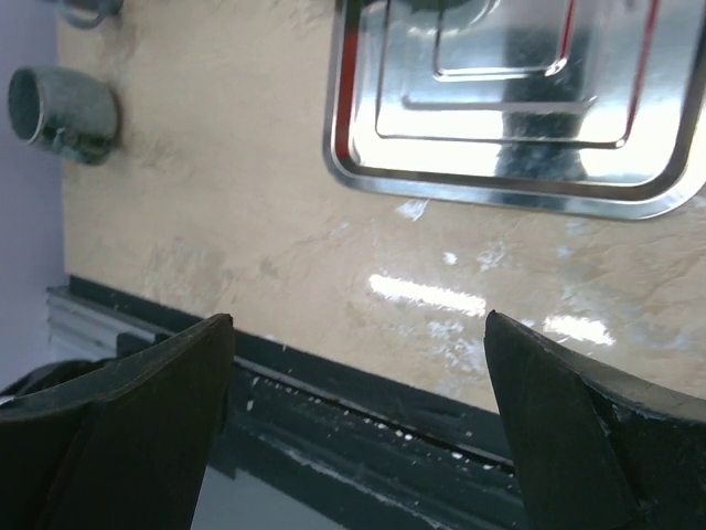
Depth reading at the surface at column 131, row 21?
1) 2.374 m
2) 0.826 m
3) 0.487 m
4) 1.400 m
3
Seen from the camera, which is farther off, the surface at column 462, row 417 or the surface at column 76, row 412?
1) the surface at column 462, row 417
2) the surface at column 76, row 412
1
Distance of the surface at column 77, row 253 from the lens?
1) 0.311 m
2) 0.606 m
2
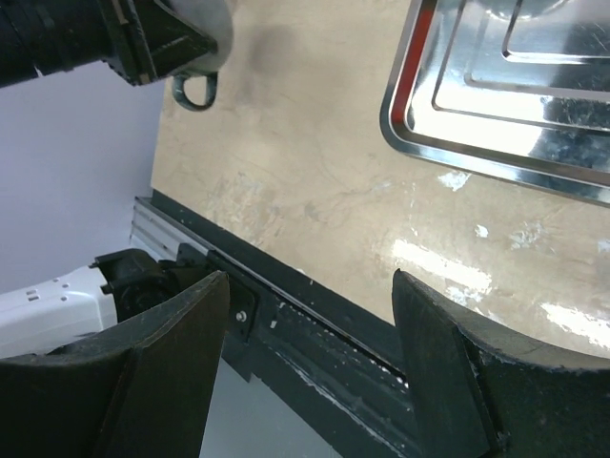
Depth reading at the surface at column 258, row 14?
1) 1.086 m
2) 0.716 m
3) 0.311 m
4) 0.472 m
4
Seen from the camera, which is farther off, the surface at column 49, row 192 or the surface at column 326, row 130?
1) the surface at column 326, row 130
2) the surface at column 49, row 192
2
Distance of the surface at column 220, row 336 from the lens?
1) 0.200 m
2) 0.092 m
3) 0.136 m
3
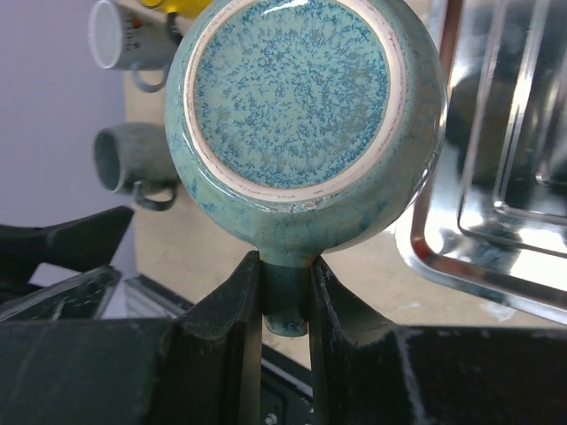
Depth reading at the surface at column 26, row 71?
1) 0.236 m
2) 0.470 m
2
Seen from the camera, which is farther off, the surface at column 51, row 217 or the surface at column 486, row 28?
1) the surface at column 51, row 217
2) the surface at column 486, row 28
1
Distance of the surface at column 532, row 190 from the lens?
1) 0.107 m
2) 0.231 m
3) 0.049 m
2
